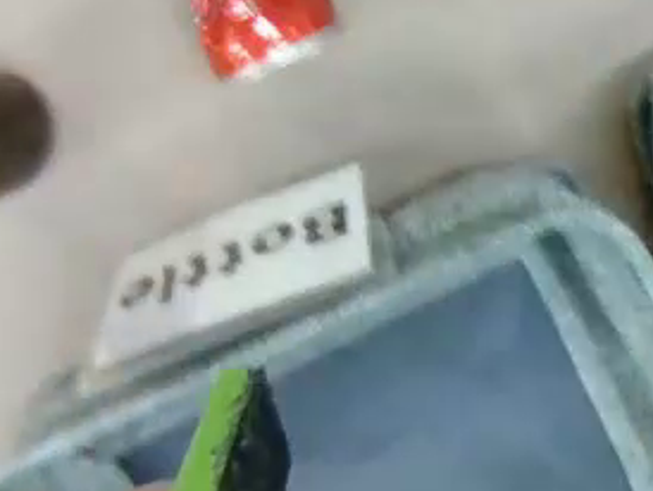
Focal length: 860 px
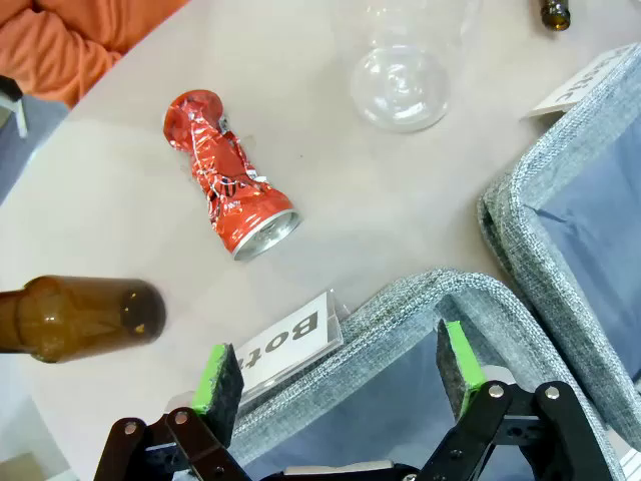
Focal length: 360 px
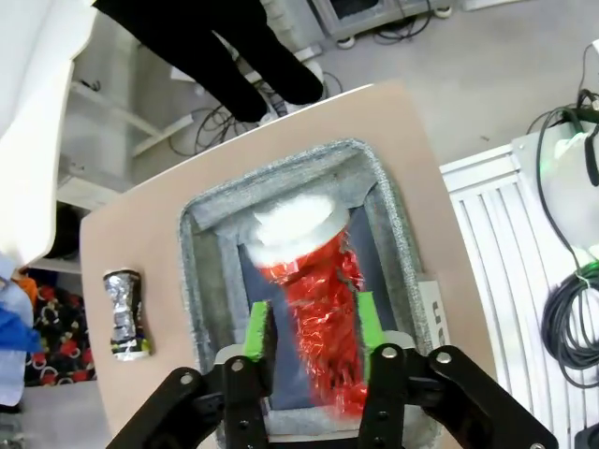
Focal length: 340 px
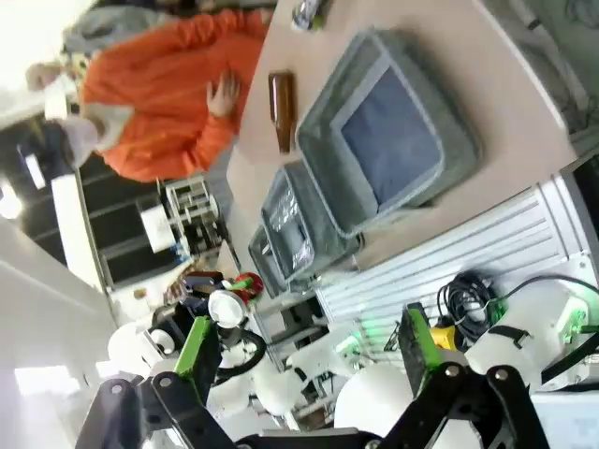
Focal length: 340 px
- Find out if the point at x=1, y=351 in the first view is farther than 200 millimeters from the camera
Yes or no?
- Yes
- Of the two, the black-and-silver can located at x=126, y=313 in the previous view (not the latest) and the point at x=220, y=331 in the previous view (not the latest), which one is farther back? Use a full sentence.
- Between the black-and-silver can located at x=126, y=313 in the previous view (not the latest) and the point at x=220, y=331 in the previous view (not the latest), the more distant from the lens is the black-and-silver can located at x=126, y=313 in the previous view (not the latest).
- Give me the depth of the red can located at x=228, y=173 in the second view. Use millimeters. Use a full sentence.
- The depth at the red can located at x=228, y=173 in the second view is 225 millimeters.
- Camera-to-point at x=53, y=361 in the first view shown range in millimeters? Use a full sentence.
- The point at x=53, y=361 in the first view shown has a depth from the camera of 386 millimeters.
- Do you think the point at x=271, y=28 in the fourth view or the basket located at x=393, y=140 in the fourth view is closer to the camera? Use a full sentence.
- Between the point at x=271, y=28 in the fourth view and the basket located at x=393, y=140 in the fourth view, the one closer to the camera is the basket located at x=393, y=140 in the fourth view.
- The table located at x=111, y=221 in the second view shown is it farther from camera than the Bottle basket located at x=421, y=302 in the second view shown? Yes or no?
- Yes
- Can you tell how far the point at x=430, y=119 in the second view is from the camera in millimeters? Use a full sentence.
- The point at x=430, y=119 in the second view sits 248 millimeters from the camera.
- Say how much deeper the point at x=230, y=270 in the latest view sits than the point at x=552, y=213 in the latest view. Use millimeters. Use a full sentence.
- The point at x=230, y=270 in the latest view is farther from the camera than the point at x=552, y=213 in the latest view by 2247 millimeters.
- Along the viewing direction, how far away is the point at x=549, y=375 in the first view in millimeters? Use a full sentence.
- The camera sees the point at x=549, y=375 in the first view at a depth of 363 millimeters.
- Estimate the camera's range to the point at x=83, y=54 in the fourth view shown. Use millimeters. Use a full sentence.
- The distance from the camera to the point at x=83, y=54 in the fourth view shown comes out to 1118 millimeters.
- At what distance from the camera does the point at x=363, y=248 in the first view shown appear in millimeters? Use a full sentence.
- The estimated depth of the point at x=363, y=248 in the first view shown from the camera is 293 millimeters.
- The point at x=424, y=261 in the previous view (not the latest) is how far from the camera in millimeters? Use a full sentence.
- In camera coordinates, the point at x=424, y=261 in the previous view (not the latest) has a depth of 334 millimeters.
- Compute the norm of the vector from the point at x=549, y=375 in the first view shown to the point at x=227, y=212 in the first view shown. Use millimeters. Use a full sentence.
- The direct distance between the point at x=549, y=375 in the first view shown and the point at x=227, y=212 in the first view shown works out to 153 millimeters.
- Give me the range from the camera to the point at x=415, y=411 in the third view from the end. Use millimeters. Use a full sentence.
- From the lens, the point at x=415, y=411 in the third view from the end is about 227 millimeters away.
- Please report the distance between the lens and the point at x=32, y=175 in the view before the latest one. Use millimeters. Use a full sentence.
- The depth at the point at x=32, y=175 in the view before the latest one is 693 millimeters.
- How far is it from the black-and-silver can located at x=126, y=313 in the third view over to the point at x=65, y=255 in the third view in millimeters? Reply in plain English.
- Straight-line distance, the black-and-silver can located at x=126, y=313 in the third view to the point at x=65, y=255 in the third view: 1769 millimeters.
